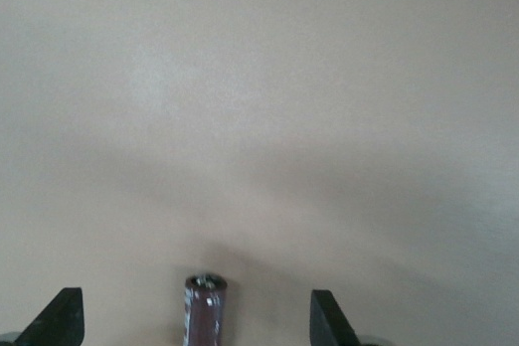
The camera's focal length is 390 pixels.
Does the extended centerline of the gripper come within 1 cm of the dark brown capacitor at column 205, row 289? No
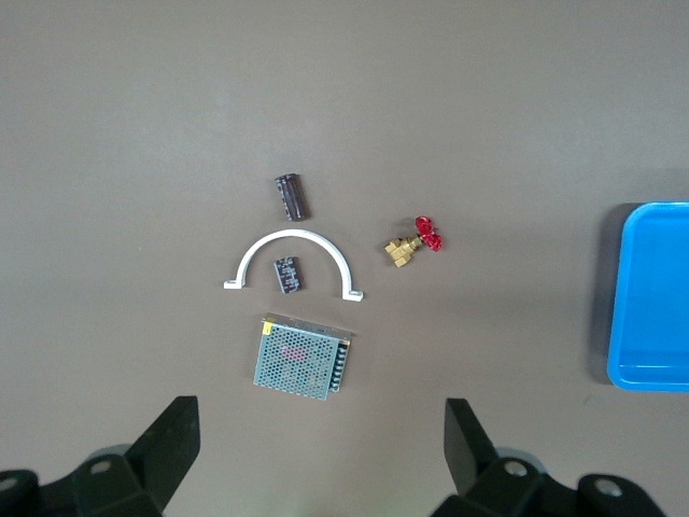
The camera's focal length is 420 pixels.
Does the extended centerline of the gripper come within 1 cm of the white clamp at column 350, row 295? No
